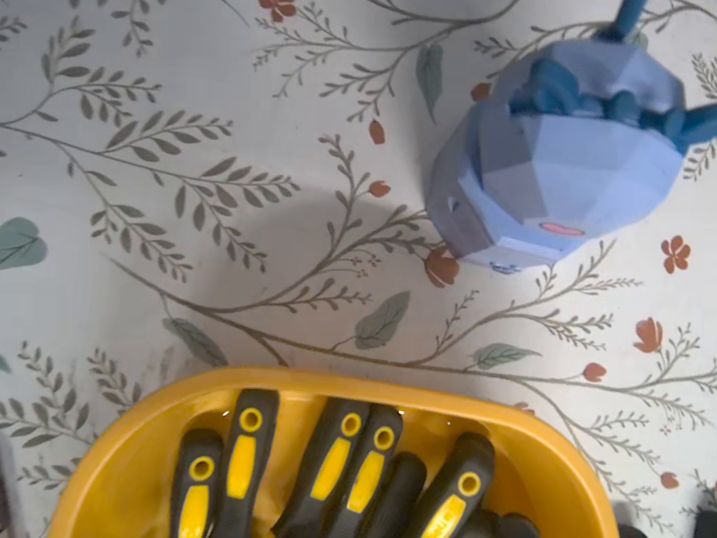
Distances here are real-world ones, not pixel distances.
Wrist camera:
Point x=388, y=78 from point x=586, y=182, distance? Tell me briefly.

Point x=388, y=78 and point x=586, y=182 sit about 4.6 in from each other.

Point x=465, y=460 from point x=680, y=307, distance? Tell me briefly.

Point x=465, y=460 and point x=680, y=307 sit about 5.2 in from each other.

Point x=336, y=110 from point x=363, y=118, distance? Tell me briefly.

Point x=336, y=110 and point x=363, y=118 sit about 0.5 in from each other.

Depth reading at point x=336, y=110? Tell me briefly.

In camera coordinates, point x=336, y=110 has a depth of 7.9 in.

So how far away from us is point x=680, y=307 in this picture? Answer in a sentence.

Seen from the camera, point x=680, y=307 lies at a depth of 8.1 in.

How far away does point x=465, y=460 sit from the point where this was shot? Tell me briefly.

The camera sees point x=465, y=460 at a depth of 6.4 in.

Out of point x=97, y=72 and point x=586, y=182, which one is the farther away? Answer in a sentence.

In this photo, of point x=97, y=72 and point x=586, y=182, the more distant one is point x=97, y=72.

